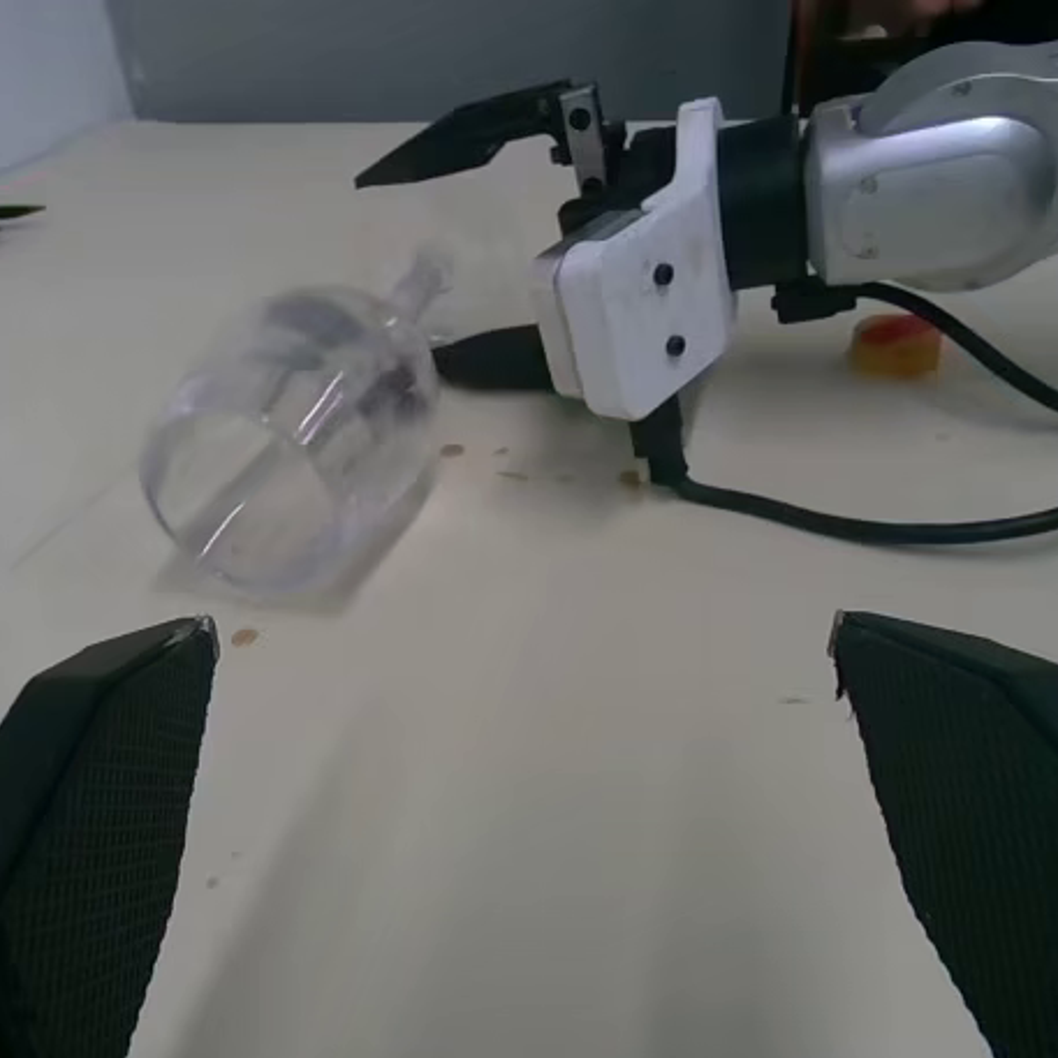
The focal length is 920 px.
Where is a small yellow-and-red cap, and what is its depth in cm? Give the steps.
Pixel: (899, 346)
Opposite edges: (854, 340), (941, 351)
Apparent size = √((941 - 854)² + (351 - 340)²) = 88 px
Real size ≈ 3.1 cm
Distance = focal length × real size / apparent size = 920 × 3.1 / 88 = 32.4 cm
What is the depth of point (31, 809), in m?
0.06
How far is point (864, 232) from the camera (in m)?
0.26
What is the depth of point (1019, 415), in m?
0.30
